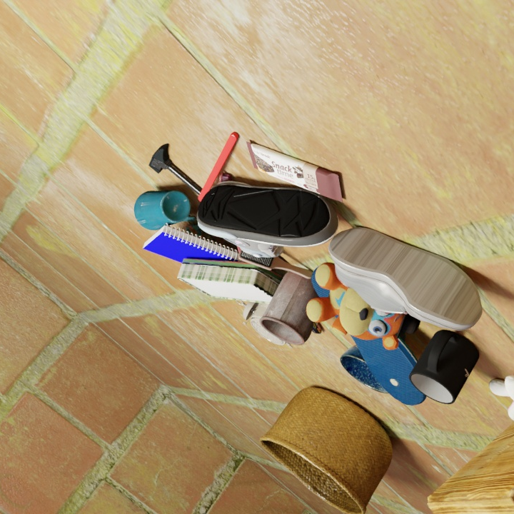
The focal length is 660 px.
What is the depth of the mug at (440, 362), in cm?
101.9
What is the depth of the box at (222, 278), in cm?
126.4
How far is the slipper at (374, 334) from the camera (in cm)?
111.9
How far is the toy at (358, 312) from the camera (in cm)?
102.0
